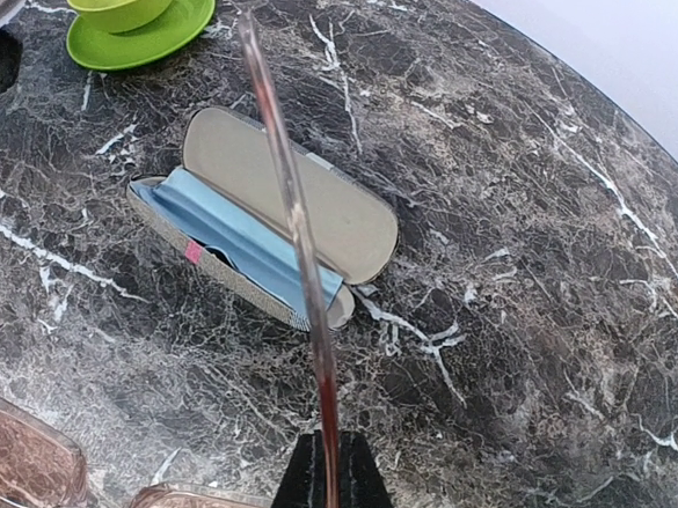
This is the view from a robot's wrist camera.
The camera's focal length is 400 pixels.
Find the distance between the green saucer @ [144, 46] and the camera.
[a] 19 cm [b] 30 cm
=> [b]
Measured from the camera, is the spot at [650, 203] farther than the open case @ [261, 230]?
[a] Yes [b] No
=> [a]
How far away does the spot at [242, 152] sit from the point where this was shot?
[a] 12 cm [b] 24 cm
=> [b]
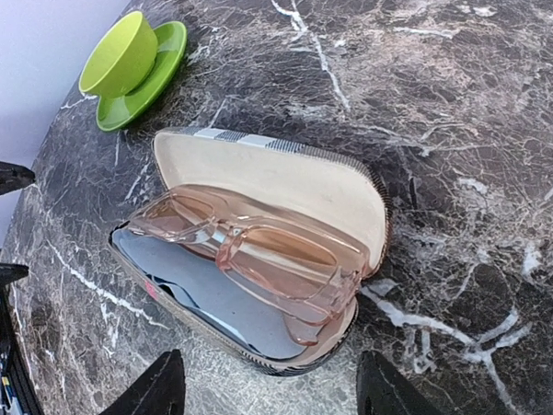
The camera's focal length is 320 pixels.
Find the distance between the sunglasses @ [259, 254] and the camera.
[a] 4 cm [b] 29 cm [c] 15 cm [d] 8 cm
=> [c]
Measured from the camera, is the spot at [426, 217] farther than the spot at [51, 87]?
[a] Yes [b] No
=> [b]
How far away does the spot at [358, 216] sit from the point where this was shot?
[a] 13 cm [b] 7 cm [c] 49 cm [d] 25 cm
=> [a]
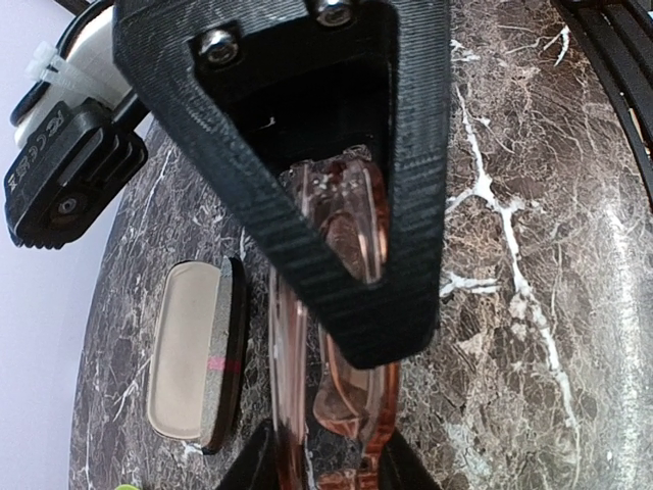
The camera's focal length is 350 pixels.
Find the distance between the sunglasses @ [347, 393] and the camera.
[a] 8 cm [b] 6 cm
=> [a]
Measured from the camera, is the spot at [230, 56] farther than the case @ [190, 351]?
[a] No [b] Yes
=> [a]
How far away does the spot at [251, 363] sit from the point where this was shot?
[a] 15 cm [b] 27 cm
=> [b]
